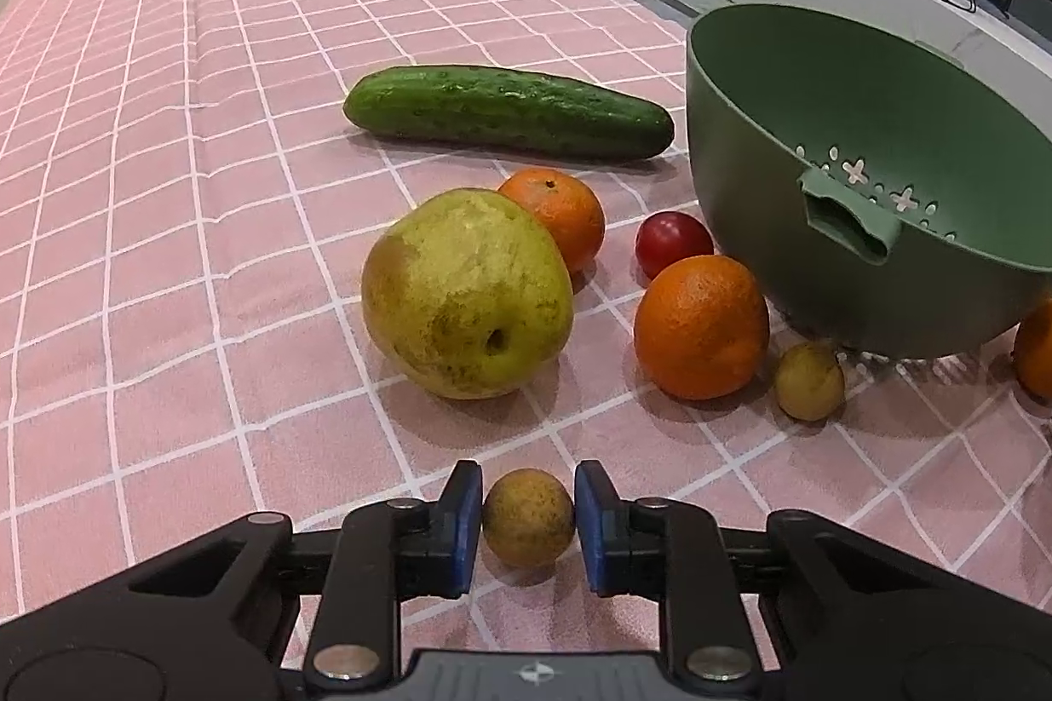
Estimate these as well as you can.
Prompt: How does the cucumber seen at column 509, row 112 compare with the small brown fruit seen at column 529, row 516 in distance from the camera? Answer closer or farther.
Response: farther

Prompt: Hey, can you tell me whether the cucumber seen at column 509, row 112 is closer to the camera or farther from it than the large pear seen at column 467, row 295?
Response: farther

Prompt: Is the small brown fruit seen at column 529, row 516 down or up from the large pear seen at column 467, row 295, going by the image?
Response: down

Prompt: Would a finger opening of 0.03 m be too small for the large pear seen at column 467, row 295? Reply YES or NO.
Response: YES

